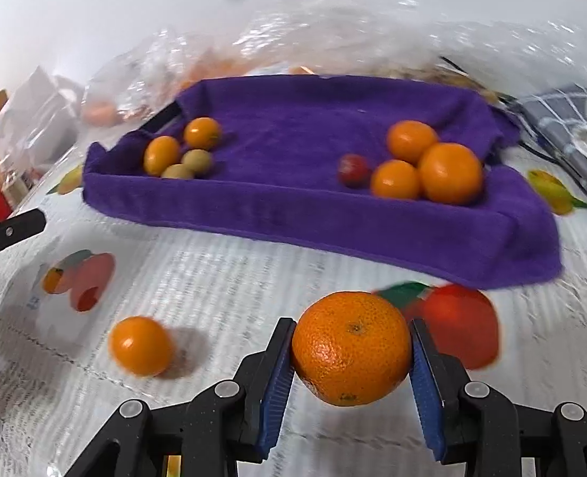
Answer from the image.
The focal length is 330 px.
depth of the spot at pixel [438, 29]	0.266 m
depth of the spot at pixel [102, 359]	0.162 m
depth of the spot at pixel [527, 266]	0.151 m
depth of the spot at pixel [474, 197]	0.181 m
